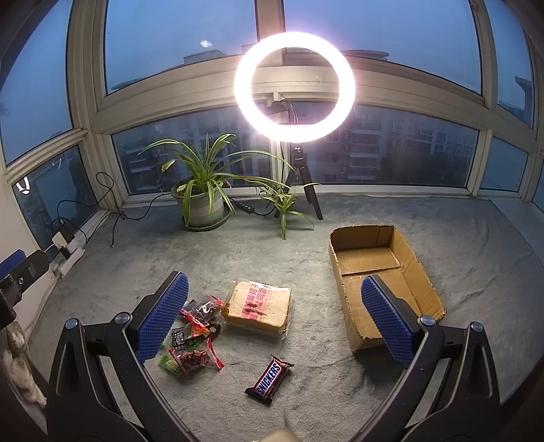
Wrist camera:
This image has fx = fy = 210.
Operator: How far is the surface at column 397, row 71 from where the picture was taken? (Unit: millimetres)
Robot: Its depth is about 454 millimetres.
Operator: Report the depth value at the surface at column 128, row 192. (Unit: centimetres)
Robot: I'd say 76.7 centimetres.
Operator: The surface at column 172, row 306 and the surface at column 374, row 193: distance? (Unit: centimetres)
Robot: Just about 72.9 centimetres.
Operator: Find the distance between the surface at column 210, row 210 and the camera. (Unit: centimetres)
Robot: Depth: 47.4 centimetres.
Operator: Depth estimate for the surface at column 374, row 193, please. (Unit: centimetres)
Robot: 67.9 centimetres or so.
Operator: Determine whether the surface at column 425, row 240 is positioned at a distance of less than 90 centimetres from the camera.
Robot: yes
